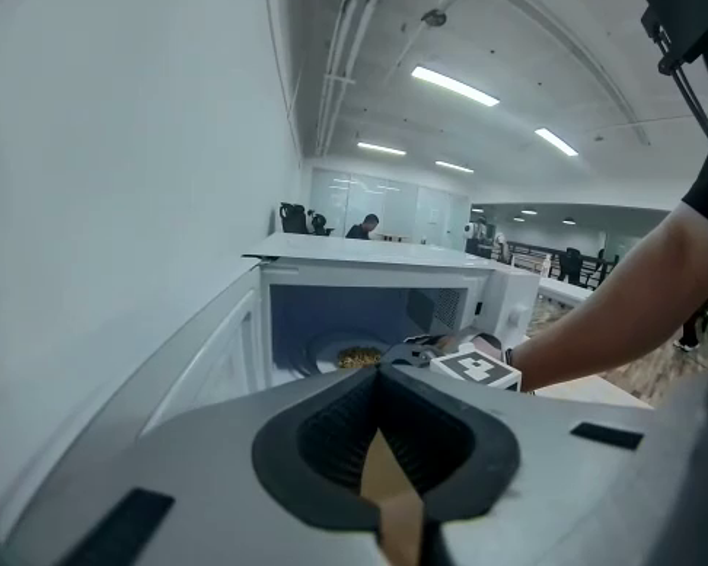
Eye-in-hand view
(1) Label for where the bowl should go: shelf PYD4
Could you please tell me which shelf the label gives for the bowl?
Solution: The label says the bowl should go on shelf PYD4.
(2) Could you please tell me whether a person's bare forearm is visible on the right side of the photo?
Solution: Yes, a bare forearm is visible on the right side.
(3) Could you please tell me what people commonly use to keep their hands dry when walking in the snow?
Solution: Waterproof gloves or mittens
(4) Relative to point (290,108), how far back does point (555,121) sit (centimeters)? Digits only.
Solution: 44
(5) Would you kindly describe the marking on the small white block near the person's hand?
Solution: It has a blocky black-and-white square pattern, like a printed marker.
(6) How far into the scene is point (232,159), counting from the camera (centimeters)? Digits only.
Solution: 87
(7) Compute the depth of the food at (357,358) in camera coordinates. (in centimeters) Digits only.
Solution: 41
(8) For this image, determine the depth of the microwave at (382,277). (in centimeters) Digits only.
Solution: 28
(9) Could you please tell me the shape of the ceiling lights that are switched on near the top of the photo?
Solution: Long and rectangular
